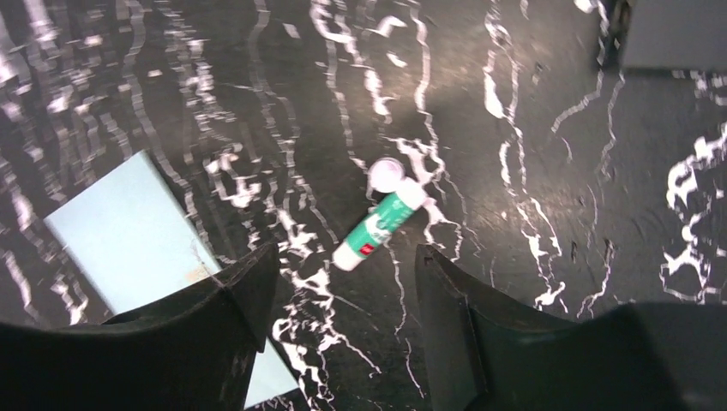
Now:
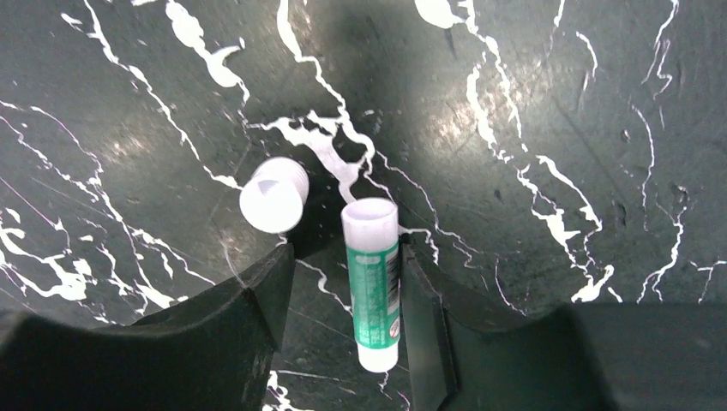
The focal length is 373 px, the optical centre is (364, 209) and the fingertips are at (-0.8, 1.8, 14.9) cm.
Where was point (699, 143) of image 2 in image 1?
[623, 217]
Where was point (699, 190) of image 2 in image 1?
[621, 247]
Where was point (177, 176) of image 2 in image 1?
[332, 151]
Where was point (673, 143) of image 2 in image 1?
[608, 213]
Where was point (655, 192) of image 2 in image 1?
[595, 240]
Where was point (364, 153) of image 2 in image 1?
[437, 169]
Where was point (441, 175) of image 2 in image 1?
[475, 194]
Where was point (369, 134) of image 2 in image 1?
[443, 159]
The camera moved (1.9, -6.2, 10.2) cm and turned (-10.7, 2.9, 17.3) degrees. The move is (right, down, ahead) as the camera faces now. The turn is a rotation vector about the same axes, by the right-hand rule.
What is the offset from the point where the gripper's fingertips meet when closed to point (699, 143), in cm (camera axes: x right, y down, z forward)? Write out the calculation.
In image 1: (623, 217)
Lens distortion: small
Corrected for the turn = (623, 217) rotated by (10.7, -2.9, -17.3) degrees = (584, 73)
Shift in x = 584 - 699 = -115 px
Pixels from centre = 584 - 364 = 220 px
Depth = (focal length * move right - pixels from centre * move ahead) / shift = (373 * 1.9 - 220 * 10.2) / (-115) = (708.7 - 2244) / (-115) = -1535.3 / (-115) = 13.4 cm
Right of the camera ≈ 12.3 cm
Down from the camera ≈ -2.4 cm
From the fingertips = (right, down, depth) - fingertips = (12.3, -2.4, 13.4) - (-0.8, 1.8, 14.9) = (13.1, -4.2, -1.5) cm
Would closing now pinch that exact spot? no
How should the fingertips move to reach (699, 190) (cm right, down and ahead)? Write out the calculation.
In image 1: (621, 247)
Lens distortion: small
Corrected for the turn = (621, 247) rotated by (10.7, -2.9, -17.3) degrees = (588, 104)
Shift in x = 588 - 699 = -111 px
Pixels from centre = 588 - 364 = 224 px
Depth = (focal length * move right - pixels from centre * move ahead) / shift = (373 * 1.9 - 224 * 10.2) / (-111) = (708.7 - 2284.8) / (-111) = -1576.1 / (-111) = 14.2 cm
Right of the camera ≈ 13.0 cm
Down from the camera ≈ -0.7 cm
From the fingertips = (right, down, depth) - fingertips = (13.0, -0.7, 14.2) - (-0.8, 1.8, 14.9) = (13.8, -2.5, -0.7) cm
Would closing now pinch that exact spot? no
